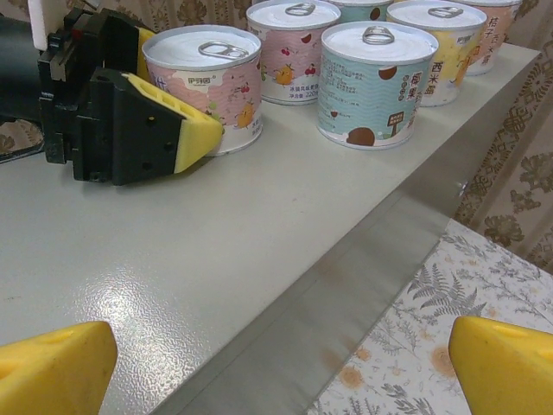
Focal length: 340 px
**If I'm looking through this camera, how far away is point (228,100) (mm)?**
~213 mm.

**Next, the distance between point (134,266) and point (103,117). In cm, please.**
~8.0 cm.

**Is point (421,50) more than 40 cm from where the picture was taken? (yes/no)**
No.

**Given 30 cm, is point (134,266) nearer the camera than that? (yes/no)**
Yes.

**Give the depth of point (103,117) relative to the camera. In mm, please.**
~175 mm.

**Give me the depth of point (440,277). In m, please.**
~0.574 m.

